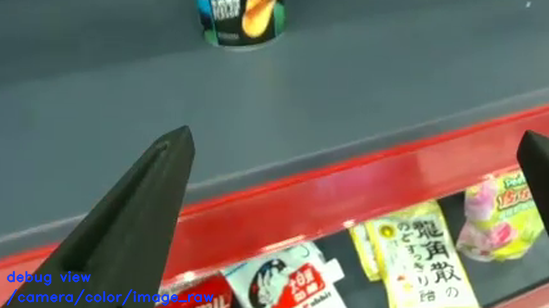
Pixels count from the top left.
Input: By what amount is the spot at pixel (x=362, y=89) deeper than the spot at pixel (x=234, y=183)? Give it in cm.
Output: The spot at pixel (x=362, y=89) sits deeper in the scene than the spot at pixel (x=234, y=183), by 5 cm.
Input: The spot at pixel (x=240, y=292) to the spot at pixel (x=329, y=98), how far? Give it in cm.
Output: A string stretched from the spot at pixel (x=240, y=292) to the spot at pixel (x=329, y=98) would measure 39 cm.
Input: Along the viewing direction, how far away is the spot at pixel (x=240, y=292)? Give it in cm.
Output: The spot at pixel (x=240, y=292) appears at a camera distance of 58 cm.
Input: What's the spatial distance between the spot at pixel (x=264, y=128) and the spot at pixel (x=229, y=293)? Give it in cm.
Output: The distance from the spot at pixel (x=264, y=128) to the spot at pixel (x=229, y=293) is 39 cm.
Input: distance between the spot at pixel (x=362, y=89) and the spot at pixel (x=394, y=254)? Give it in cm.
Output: The vector from the spot at pixel (x=362, y=89) to the spot at pixel (x=394, y=254) has a length of 40 cm.
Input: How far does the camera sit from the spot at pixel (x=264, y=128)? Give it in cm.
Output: The image puts the spot at pixel (x=264, y=128) at a depth of 26 cm.
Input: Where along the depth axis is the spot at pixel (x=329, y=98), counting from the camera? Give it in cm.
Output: From where the picture was taken, the spot at pixel (x=329, y=98) is about 27 cm away.
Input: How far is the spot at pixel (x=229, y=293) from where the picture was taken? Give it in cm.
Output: The spot at pixel (x=229, y=293) has a depth from the camera of 58 cm.
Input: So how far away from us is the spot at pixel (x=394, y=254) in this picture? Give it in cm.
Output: Measured from the camera, the spot at pixel (x=394, y=254) is 61 cm away.
